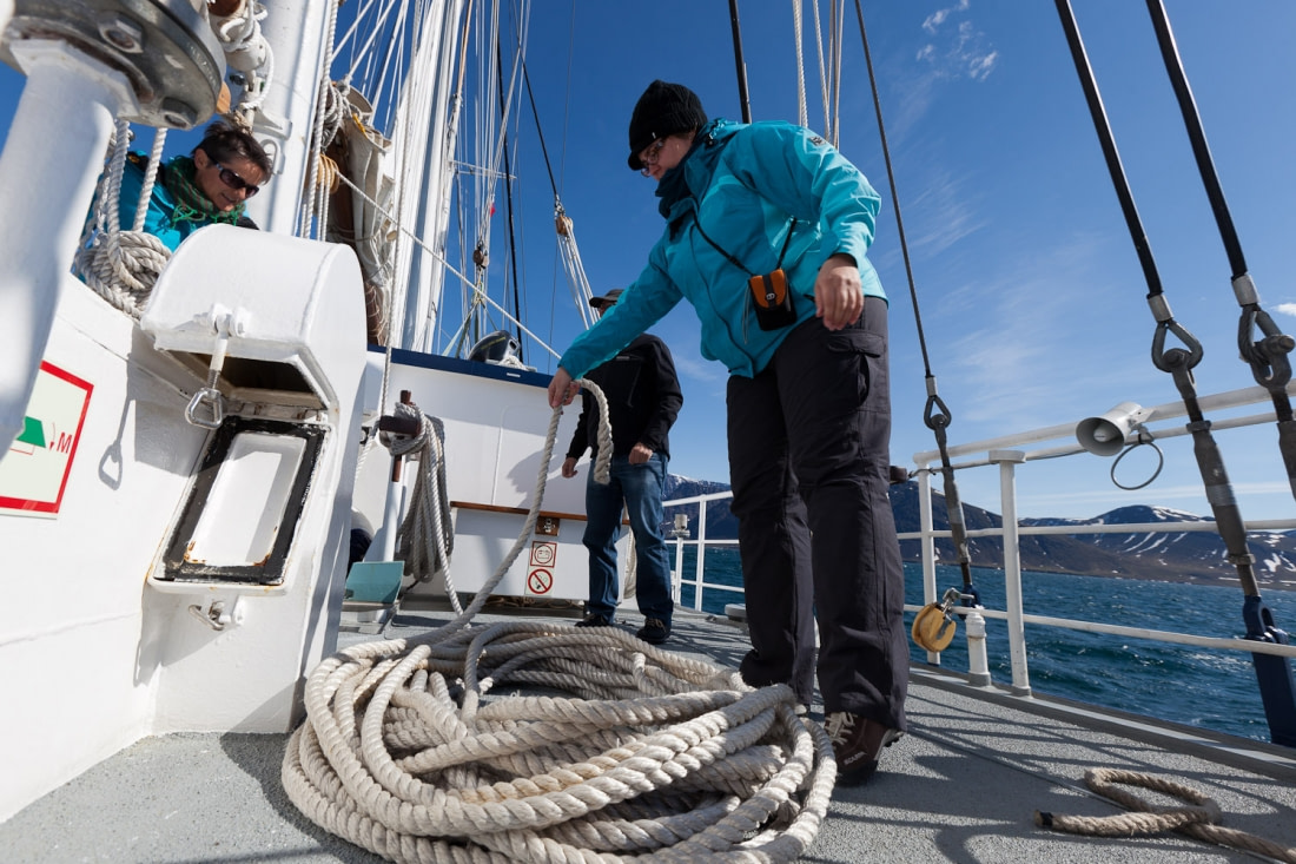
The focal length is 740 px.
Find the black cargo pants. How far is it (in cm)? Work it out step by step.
Pixel: (820, 519)
Endpoints: (808, 321), (832, 710)
Apparent size = sqrt((832 - 808)^2 + (710 - 321)^2) = 390 px
Physical size: about 82.1 cm
Depth = focal length * physical size / apparent size = 740 * 82.1 / 390 = 155.8 cm
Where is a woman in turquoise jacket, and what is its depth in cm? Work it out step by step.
Pixel: (781, 397)
Endpoints: (688, 91), (870, 771)
Apparent size = sqrt((870 - 688)^2 + (771 - 91)^2) = 704 px
Physical size: about 161.2 cm
Depth = focal length * physical size / apparent size = 740 * 161.2 / 704 = 169.4 cm
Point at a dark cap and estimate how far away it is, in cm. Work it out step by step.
Pixel: (662, 116)
Endpoints: (627, 159), (692, 91)
Apparent size = sqrt((692 - 627)^2 + (159 - 91)^2) = 94 px
Physical size: about 25.2 cm
Depth = focal length * physical size / apparent size = 740 * 25.2 / 94 = 198.4 cm
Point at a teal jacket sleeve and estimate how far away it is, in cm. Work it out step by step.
Pixel: (807, 183)
Endpoints: (740, 132), (872, 233)
Apparent size = sqrt((872 - 740)^2 + (233 - 132)^2) = 166 px
Physical size: about 37.3 cm
Depth = focal length * physical size / apparent size = 740 * 37.3 / 166 = 166.3 cm
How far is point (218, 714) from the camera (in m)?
1.438
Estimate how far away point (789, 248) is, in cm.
172.7
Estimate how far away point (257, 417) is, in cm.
152.7
